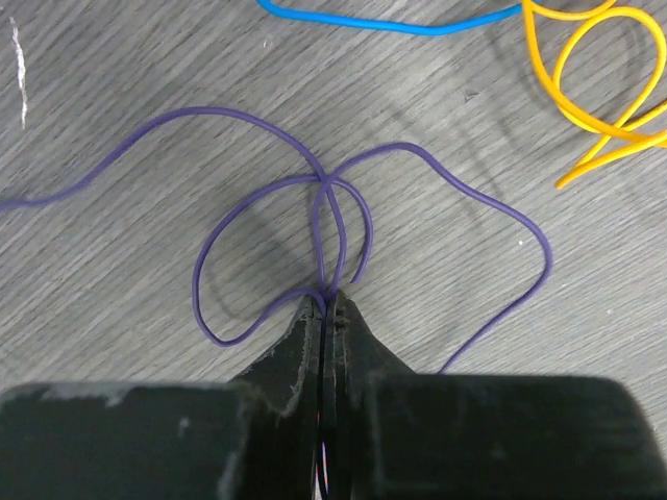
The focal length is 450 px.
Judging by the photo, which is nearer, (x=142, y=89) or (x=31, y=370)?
(x=142, y=89)

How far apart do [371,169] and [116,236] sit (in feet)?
0.258

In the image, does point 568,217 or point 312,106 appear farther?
point 568,217

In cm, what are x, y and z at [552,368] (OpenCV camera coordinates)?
(8.5, 4.6, 17.2)

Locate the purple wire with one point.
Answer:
[210, 109]

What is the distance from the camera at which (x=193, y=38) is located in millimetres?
109

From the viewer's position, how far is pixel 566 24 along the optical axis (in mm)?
112

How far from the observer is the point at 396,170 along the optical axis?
0.129 m

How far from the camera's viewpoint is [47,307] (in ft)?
0.482

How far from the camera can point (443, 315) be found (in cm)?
15.7

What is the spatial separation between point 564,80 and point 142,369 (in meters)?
0.163

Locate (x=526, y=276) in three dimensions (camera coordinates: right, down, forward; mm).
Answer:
(65, 9, 151)

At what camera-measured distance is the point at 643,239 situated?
14.5cm

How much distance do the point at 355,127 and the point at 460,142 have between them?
3.0 centimetres

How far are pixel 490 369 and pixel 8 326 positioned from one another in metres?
0.171

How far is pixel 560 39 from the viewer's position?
0.113 meters

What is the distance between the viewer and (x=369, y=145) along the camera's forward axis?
12.5 centimetres

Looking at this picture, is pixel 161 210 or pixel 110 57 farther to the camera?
pixel 161 210
